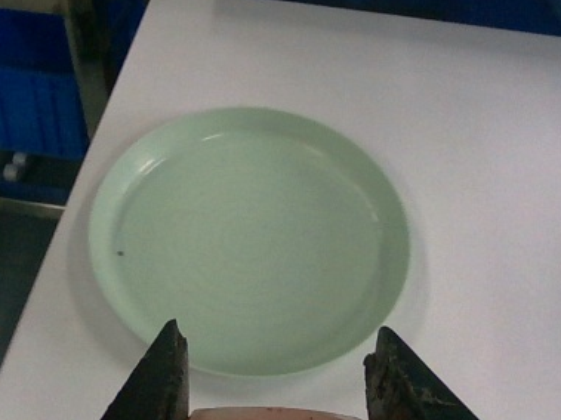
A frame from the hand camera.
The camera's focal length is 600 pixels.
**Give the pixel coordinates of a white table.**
(509, 167)

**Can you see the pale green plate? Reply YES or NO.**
YES

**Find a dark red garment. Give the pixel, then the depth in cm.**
No dark red garment in view

